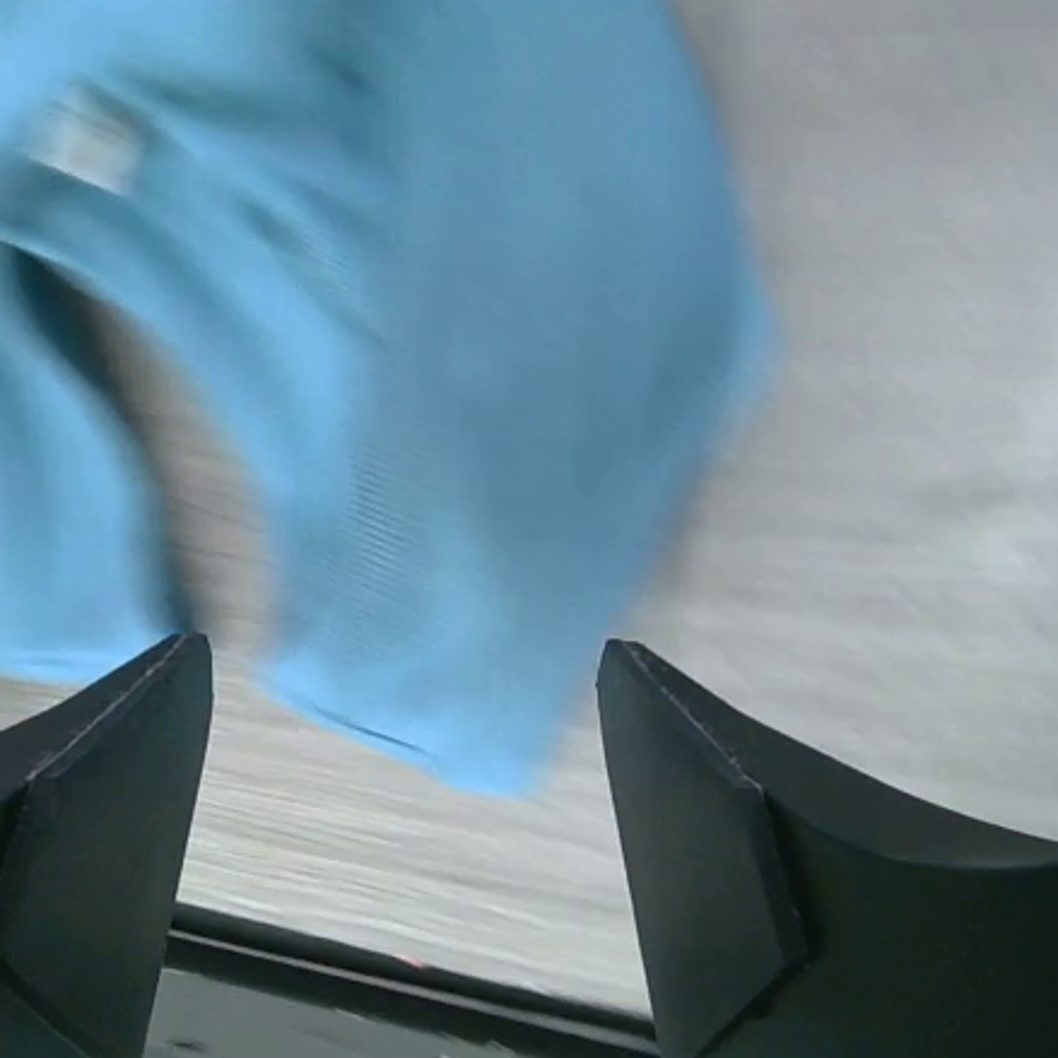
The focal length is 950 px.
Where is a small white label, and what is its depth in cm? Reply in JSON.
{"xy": [90, 143], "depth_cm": 18.5}
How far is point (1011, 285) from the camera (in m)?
0.163
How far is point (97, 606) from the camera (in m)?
0.230
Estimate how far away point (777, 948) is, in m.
0.075
